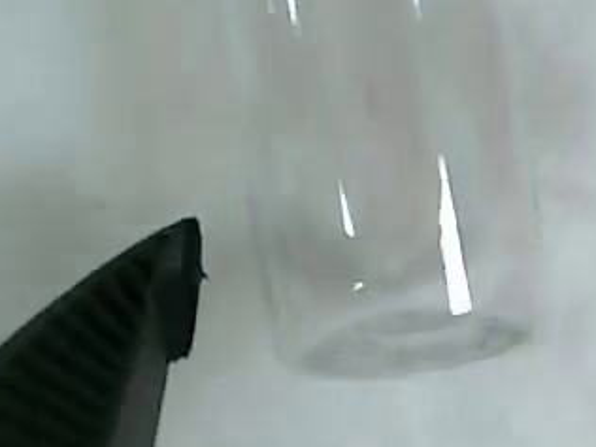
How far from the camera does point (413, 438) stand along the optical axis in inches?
6.10

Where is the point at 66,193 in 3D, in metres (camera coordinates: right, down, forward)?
(-0.042, -0.005, 0.152)

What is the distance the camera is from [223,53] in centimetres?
14.8

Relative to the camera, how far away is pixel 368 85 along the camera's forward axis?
0.15 meters

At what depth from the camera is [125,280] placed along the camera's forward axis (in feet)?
0.39

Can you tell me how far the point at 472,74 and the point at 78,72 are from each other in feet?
0.23

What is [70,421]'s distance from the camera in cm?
9.5

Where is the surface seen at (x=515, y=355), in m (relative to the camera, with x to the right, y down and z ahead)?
(0.038, 0.023, 0.152)

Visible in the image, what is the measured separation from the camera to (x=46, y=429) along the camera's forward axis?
93mm

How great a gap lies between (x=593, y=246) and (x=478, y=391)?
0.03 meters

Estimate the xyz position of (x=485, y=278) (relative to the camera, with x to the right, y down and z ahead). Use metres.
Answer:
(0.033, 0.009, 0.151)

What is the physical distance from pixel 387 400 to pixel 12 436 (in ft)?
0.26

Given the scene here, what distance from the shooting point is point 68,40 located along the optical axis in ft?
0.49

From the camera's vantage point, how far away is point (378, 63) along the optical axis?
0.15 m

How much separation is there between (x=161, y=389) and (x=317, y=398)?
0.04m

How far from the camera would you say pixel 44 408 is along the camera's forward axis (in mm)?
95

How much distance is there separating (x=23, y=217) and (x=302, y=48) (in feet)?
0.19
